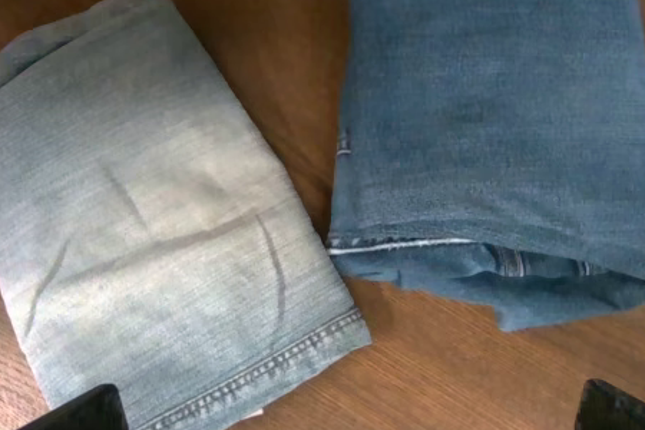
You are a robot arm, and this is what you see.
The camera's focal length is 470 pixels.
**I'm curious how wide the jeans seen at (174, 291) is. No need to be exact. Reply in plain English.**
Measured across, the jeans seen at (174, 291) comes to 160 mm.

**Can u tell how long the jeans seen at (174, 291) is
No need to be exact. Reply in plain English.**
Measured end to end, the jeans seen at (174, 291) are approximately 238 mm.

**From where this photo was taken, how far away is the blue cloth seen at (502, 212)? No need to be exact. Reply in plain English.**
In this image, the depth of the blue cloth seen at (502, 212) is roughly 241 mm.

